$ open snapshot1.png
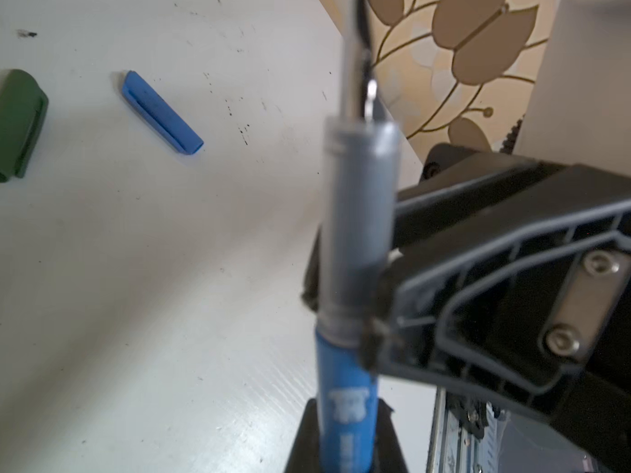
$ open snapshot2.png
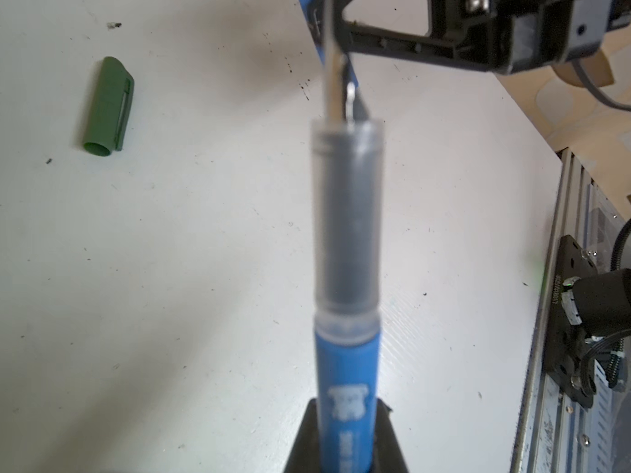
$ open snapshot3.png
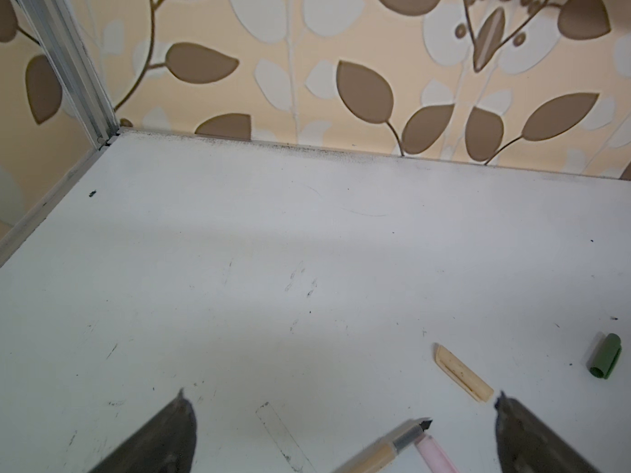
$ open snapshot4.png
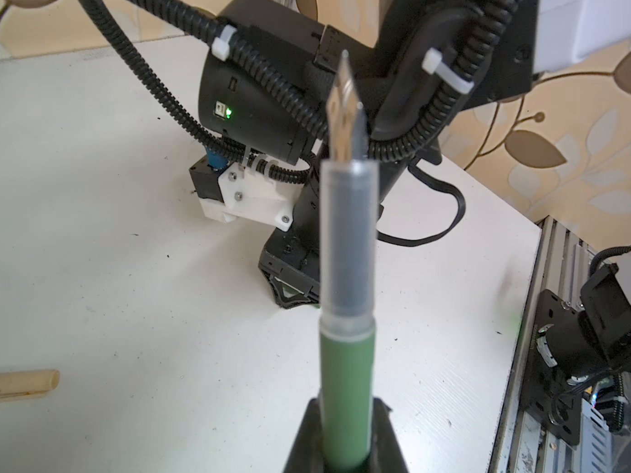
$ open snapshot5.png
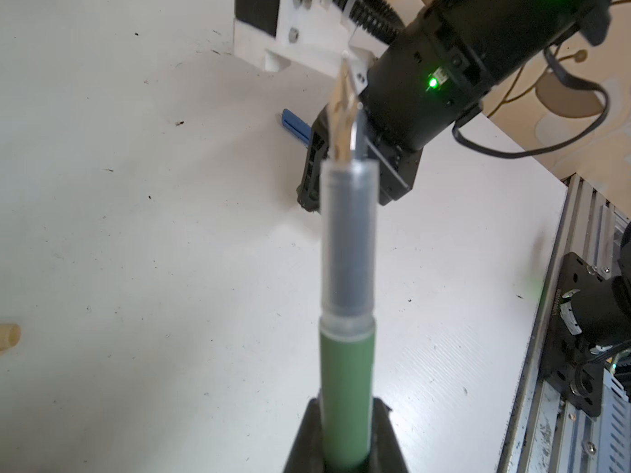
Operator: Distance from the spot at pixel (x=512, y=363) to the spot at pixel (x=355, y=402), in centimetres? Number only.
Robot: 31.7
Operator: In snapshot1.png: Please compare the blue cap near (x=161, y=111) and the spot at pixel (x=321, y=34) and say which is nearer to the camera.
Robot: blue cap near (x=161, y=111)
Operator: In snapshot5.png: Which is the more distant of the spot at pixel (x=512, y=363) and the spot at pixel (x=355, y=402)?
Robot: spot at pixel (x=512, y=363)
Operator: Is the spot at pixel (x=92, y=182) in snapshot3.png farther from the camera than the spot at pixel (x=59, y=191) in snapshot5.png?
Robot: yes
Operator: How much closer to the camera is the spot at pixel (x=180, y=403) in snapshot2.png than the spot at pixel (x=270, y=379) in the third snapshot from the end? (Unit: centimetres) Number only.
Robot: 11.4
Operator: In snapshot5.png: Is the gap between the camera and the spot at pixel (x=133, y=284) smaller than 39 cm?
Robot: yes
